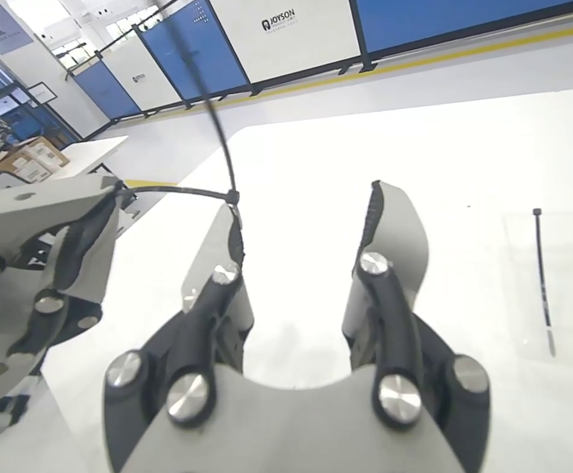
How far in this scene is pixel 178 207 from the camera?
0.533 m

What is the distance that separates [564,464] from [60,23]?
19.087ft

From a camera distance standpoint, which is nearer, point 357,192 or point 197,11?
point 357,192

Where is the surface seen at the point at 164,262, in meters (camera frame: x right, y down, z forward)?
(-0.180, 0.036, 0.443)

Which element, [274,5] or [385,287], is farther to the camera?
[274,5]

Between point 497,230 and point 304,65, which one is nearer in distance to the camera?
point 497,230

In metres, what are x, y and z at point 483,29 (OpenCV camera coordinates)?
(1.198, -1.260, 1.382)

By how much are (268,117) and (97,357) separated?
2.049m

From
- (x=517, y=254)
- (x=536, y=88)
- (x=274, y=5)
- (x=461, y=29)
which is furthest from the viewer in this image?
(x=274, y=5)

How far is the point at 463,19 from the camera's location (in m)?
1.386

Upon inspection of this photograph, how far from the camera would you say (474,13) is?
1334mm

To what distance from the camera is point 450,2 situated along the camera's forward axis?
135.0cm

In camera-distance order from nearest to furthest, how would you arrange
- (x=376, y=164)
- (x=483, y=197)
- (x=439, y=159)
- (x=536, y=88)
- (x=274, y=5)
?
(x=483, y=197)
(x=439, y=159)
(x=376, y=164)
(x=536, y=88)
(x=274, y=5)

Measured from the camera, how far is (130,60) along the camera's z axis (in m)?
3.184

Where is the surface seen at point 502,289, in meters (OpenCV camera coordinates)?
(0.178, 0.043, 0.208)

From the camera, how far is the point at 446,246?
25.3 centimetres

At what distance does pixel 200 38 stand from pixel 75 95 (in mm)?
2692

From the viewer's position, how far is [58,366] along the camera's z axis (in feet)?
1.286

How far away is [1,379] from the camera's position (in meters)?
0.147

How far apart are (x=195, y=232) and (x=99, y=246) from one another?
34.6 cm

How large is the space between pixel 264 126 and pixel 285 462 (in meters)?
0.611

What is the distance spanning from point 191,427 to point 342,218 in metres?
0.297

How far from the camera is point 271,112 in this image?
2.152m
